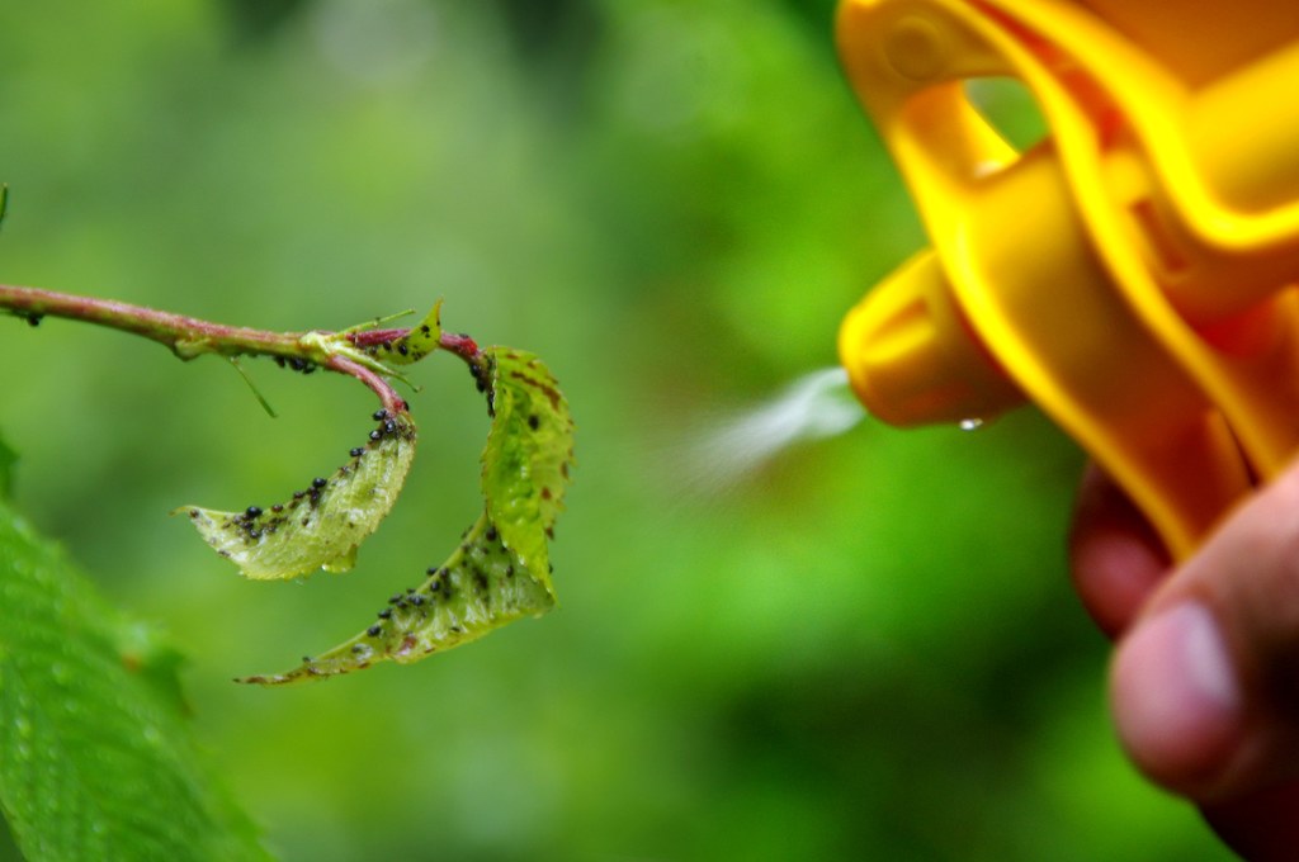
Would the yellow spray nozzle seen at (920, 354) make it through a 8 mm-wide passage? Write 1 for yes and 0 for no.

0

